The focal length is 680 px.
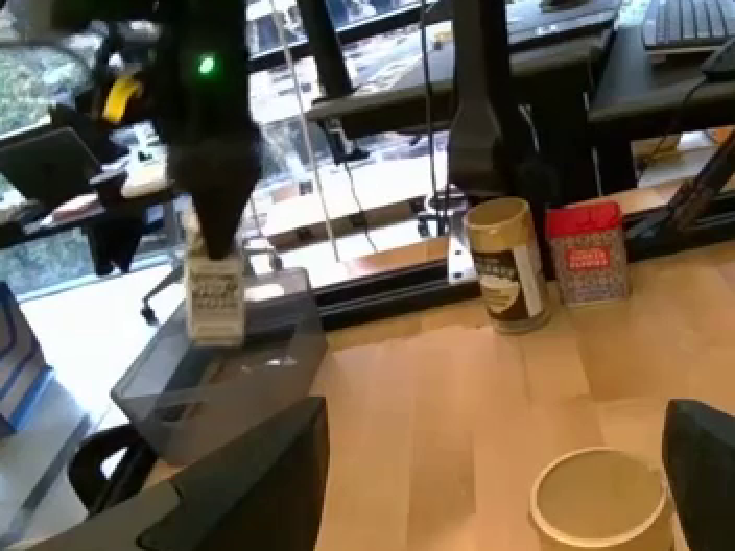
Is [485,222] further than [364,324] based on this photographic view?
No

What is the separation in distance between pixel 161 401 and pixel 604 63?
823 millimetres

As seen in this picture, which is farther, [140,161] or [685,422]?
[140,161]

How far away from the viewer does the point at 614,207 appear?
579mm

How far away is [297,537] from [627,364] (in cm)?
48.2

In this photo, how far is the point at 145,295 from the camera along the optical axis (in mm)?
3369

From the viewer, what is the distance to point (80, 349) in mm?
3195

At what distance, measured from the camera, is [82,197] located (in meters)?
2.117

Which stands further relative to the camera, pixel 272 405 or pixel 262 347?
pixel 262 347

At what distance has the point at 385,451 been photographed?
52.0 cm

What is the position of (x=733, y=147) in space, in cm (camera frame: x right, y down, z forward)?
(33.4, -11.7, 59.8)

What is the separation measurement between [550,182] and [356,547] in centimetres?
37.8

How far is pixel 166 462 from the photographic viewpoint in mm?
599

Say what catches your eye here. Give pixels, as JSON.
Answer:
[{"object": "tray", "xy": [211, 380]}]

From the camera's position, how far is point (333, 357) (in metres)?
0.673

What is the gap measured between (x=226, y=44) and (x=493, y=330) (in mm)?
338

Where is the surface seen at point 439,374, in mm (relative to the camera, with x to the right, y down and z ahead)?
(64, 88, 590)

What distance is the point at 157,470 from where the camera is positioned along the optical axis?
0.594 metres
